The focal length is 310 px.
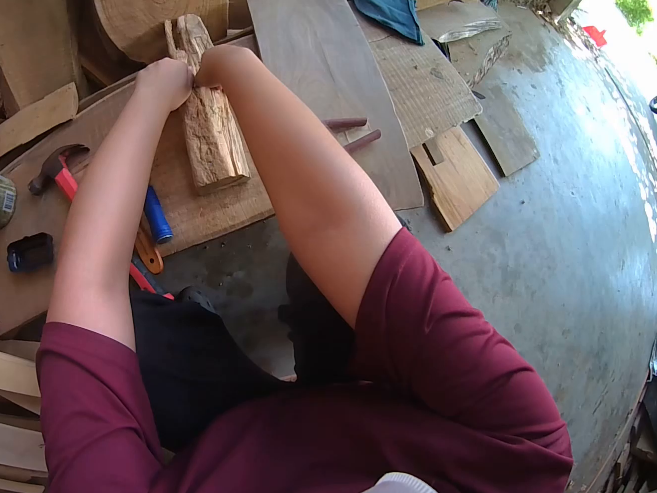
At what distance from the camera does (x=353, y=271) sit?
0.205 metres

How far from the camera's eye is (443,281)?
20.2 cm

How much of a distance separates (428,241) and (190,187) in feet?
2.074

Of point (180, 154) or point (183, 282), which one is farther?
point (183, 282)

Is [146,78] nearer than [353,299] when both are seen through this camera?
No

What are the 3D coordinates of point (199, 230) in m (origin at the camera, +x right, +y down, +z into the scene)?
(-0.181, -0.022, 0.406)

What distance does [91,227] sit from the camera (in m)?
0.194

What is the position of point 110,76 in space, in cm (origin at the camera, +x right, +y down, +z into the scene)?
(-42.9, -35.4, 43.6)

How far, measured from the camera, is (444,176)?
82.4 cm

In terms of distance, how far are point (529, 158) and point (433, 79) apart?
69.6 centimetres

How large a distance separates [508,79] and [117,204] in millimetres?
1423

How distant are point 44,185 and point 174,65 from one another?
0.990ft

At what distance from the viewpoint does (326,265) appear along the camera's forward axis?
0.217 m

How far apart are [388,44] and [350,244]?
1.665 feet

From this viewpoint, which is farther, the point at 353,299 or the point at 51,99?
the point at 51,99

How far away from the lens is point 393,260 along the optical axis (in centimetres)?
19.8

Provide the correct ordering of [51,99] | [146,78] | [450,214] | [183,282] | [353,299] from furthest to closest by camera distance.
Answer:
[450,214] → [183,282] → [51,99] → [146,78] → [353,299]

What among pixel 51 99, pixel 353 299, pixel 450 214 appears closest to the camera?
pixel 353 299

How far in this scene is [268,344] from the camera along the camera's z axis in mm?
718

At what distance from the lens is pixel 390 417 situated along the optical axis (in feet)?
0.694

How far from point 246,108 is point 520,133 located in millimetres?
1093

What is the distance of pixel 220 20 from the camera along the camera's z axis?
45.5 cm

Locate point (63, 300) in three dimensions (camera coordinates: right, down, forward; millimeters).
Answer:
(-200, 45, 168)
